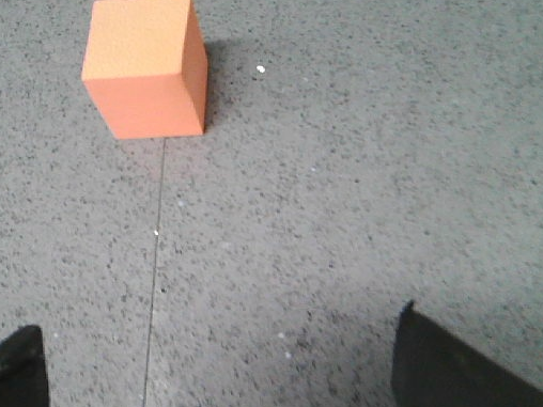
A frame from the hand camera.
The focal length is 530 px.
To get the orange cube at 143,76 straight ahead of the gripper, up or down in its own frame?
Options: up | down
up
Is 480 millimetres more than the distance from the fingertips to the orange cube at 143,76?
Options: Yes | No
Yes
